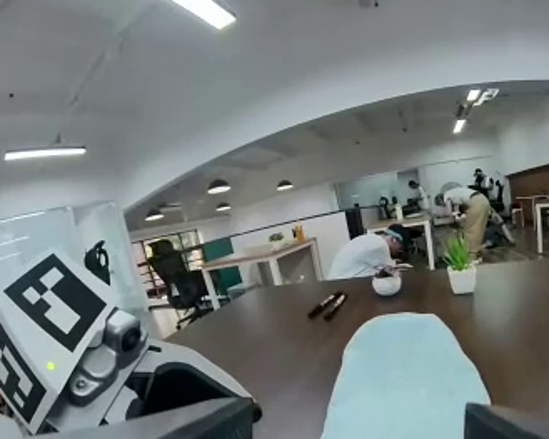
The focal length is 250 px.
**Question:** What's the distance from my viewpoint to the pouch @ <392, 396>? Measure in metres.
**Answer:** around 0.17 meters

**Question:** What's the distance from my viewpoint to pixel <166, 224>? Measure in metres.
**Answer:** around 6.13 meters

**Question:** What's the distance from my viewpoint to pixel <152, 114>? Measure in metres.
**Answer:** around 4.31 meters

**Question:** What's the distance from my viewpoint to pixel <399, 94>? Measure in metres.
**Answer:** around 2.44 meters

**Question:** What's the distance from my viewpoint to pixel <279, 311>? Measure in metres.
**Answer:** around 0.58 meters

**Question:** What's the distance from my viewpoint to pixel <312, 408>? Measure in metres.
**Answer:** around 0.22 meters

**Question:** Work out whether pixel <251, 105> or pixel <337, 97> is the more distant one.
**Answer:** pixel <251, 105>

